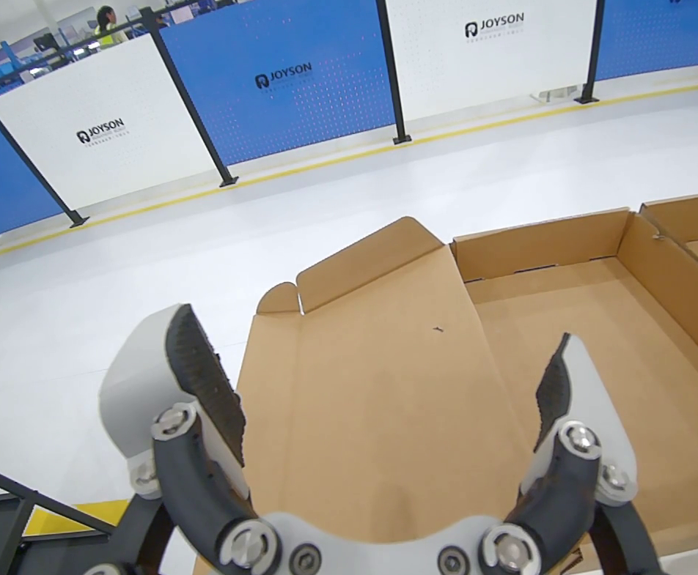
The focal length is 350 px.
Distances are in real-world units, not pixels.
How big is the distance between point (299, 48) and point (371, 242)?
2591mm

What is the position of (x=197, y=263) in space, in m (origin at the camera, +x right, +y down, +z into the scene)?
(-0.845, -0.133, 2.031)

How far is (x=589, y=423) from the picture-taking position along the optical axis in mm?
82

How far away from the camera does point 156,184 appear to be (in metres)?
2.901

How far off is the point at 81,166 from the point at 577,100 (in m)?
3.801

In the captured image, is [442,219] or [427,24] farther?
[427,24]

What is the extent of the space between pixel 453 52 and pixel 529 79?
61.4cm

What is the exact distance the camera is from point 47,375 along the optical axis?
1626 millimetres

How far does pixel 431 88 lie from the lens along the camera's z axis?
2.627 m

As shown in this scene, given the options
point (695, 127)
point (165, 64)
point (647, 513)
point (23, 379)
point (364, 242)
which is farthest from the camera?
point (165, 64)

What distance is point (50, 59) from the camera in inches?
97.73

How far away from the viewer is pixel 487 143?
7.775 ft

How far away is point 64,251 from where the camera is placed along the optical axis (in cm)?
258.3

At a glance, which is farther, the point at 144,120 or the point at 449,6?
the point at 144,120

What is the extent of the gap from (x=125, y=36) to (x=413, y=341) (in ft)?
10.236

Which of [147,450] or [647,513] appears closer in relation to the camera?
[147,450]

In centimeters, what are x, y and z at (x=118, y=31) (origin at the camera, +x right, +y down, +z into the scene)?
(-151.6, -168.1, 240.0)

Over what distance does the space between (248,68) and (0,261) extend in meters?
2.406

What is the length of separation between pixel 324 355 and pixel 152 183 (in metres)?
3.066

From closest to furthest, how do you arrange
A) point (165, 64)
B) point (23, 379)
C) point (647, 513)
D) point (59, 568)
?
1. point (647, 513)
2. point (59, 568)
3. point (23, 379)
4. point (165, 64)

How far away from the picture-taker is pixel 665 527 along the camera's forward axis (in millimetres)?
205

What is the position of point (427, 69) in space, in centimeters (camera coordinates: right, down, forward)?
(55.5, -155.0, 254.3)

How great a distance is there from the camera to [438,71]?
254.7cm
